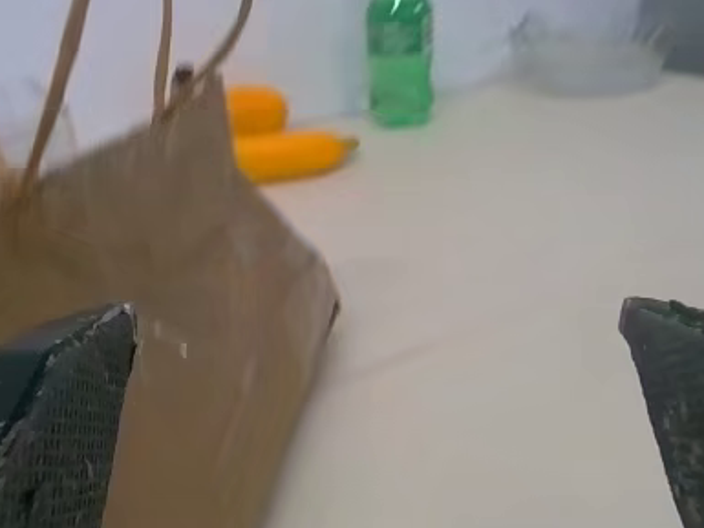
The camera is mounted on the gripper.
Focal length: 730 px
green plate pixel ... not found
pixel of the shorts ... no shorts in this image
